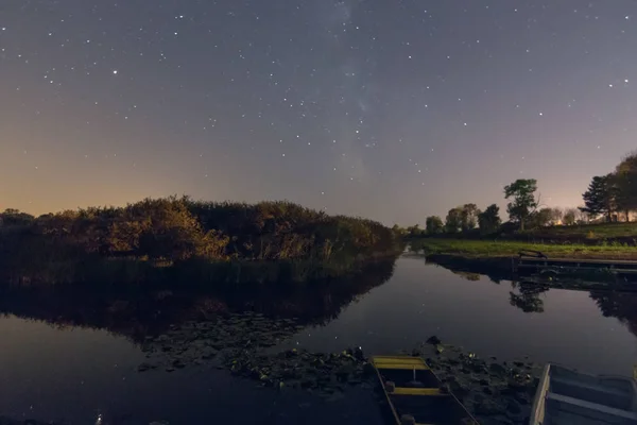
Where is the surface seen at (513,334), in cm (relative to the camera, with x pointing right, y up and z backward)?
(1065, -664, -1902)

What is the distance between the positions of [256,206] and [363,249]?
21486 millimetres

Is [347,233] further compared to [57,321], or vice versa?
[347,233]

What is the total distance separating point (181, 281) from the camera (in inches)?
1247

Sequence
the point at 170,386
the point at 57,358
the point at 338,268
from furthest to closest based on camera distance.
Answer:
the point at 338,268 > the point at 57,358 > the point at 170,386

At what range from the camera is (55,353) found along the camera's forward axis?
15.6 meters

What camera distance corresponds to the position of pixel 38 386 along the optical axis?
472 inches

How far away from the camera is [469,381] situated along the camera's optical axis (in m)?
12.2

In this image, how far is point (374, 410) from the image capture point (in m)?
10.5

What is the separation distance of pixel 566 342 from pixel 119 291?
30824 millimetres

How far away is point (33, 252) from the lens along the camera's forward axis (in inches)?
1265

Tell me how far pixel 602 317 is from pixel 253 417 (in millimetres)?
23795

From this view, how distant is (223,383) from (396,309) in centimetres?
1554

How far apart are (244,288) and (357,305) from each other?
10111 millimetres

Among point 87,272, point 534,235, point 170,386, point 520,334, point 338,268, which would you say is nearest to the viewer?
point 170,386

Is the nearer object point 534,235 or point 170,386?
point 170,386

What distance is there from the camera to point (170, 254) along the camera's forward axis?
33.7 metres

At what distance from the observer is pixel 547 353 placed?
1603 cm

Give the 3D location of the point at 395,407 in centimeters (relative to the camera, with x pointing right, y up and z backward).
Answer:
(216, -546, -975)

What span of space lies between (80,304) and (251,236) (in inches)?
686

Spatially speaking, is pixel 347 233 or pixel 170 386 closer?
pixel 170 386

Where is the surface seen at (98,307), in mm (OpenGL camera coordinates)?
(-14906, -6429, -23547)

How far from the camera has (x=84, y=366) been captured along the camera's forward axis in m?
14.1
